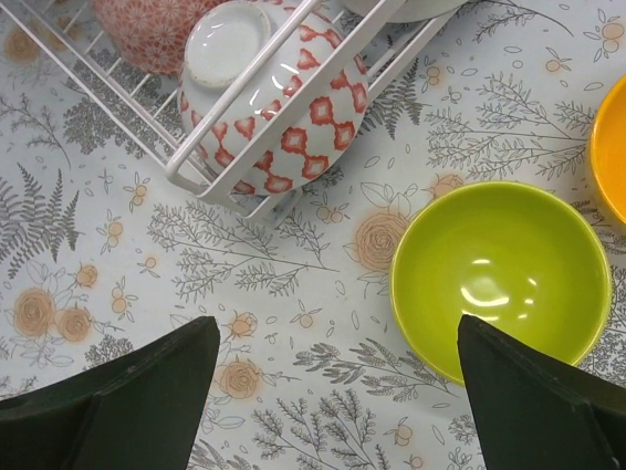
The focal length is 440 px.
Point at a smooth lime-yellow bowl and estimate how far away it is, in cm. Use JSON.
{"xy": [501, 253], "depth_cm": 25.2}
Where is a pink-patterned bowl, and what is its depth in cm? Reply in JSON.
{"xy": [149, 30], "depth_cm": 26.1}
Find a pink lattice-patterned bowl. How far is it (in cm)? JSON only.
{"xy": [231, 33], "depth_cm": 21.8}
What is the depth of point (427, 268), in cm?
24.7
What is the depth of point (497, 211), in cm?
24.0
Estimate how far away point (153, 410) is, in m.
0.10
